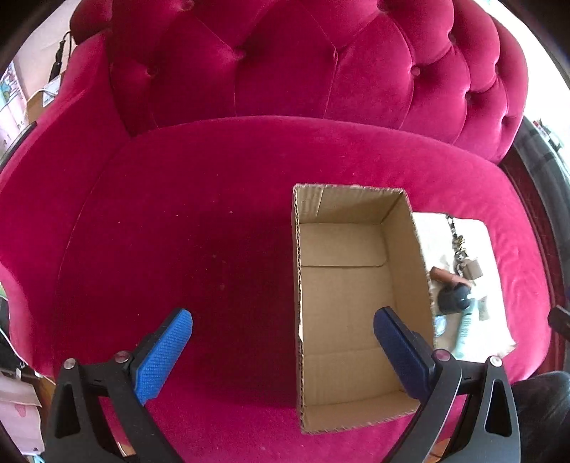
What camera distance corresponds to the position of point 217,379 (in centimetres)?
18.3

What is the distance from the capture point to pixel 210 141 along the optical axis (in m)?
0.33

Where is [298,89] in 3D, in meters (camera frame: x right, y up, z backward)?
(0.032, 0.298, -0.337)

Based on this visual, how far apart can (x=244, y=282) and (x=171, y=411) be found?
0.17 m

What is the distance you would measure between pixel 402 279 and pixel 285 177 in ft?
0.65

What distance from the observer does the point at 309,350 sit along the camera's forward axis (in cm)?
19.6

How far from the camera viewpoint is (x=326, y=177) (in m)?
0.29

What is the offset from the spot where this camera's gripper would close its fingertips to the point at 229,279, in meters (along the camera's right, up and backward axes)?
(-0.055, 0.000, -0.099)

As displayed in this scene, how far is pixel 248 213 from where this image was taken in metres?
0.27

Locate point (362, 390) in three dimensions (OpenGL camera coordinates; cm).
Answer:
(8.3, -14.6, -17.6)

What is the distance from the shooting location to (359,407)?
150 mm

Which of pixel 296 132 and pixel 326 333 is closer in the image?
pixel 326 333

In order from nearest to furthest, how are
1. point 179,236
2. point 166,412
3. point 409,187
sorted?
point 166,412 < point 179,236 < point 409,187

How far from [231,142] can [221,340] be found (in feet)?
0.98

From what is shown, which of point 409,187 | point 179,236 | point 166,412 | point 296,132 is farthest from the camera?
point 296,132

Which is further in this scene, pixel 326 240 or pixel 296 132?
pixel 296 132

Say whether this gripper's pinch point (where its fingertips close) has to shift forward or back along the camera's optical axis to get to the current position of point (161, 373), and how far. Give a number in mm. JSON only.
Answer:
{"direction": "back", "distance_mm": 59}

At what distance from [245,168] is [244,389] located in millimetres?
281

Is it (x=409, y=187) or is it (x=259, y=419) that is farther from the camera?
(x=409, y=187)

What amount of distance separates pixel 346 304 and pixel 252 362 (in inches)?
4.46

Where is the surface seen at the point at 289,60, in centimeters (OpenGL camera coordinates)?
(1.5, 33.4, -28.7)

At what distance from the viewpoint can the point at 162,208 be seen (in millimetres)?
270

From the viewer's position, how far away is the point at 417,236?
0.582ft

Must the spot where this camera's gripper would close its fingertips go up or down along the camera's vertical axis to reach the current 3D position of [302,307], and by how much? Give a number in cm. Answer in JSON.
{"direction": "down", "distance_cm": 2.7}

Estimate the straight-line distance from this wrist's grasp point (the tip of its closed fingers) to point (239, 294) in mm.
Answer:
103

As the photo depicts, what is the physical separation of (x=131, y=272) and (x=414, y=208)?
0.40 m

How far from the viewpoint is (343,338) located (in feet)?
0.66
